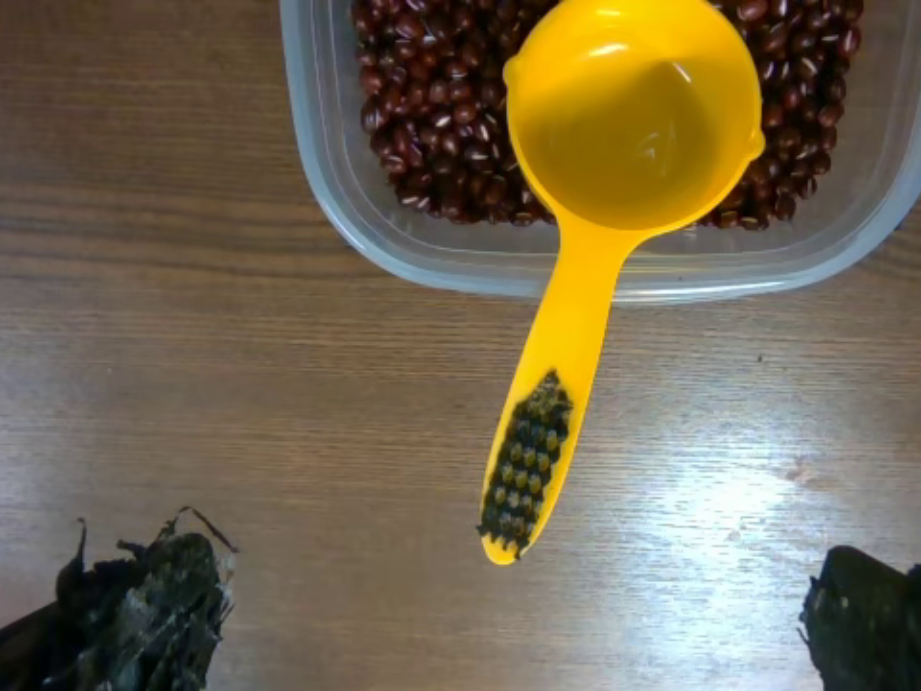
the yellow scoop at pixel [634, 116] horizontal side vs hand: right
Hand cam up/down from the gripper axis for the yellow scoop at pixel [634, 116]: up
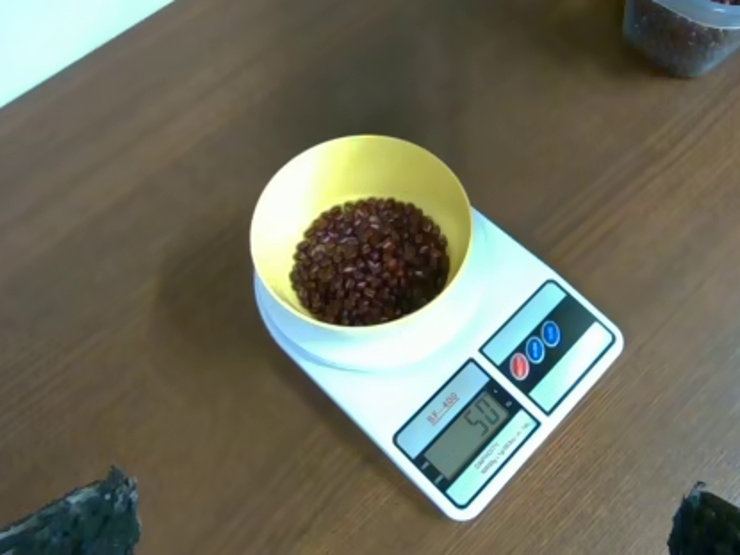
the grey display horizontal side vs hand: right
